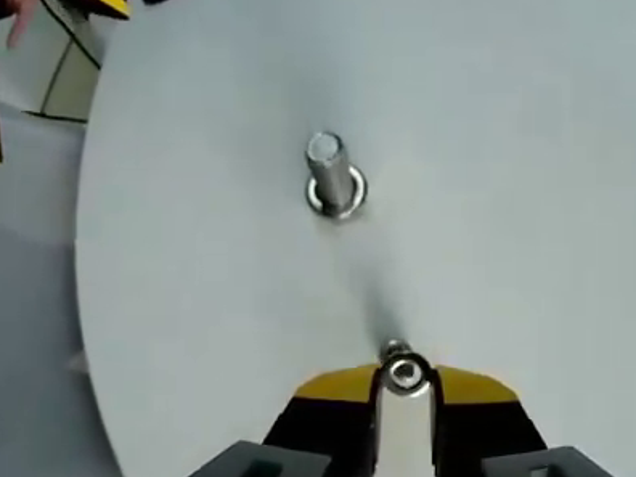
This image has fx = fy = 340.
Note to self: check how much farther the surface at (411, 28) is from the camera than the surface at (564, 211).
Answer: 60 mm
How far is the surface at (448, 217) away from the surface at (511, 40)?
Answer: 185 mm
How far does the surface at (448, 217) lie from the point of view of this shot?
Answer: 198 mm
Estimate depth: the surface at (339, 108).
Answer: 232 mm
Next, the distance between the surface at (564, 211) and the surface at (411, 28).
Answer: 197 mm
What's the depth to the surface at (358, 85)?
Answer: 235 mm
